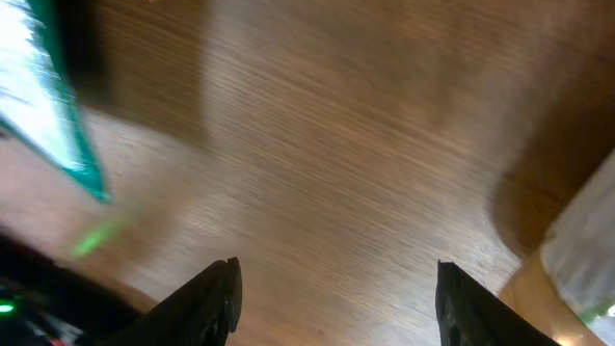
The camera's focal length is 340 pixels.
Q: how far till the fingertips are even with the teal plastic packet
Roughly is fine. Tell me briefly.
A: The teal plastic packet: 5 cm.
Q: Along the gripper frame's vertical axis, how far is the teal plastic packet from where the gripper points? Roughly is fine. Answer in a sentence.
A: Jog 3 cm up.
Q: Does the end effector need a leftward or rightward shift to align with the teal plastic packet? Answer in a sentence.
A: The answer is left.
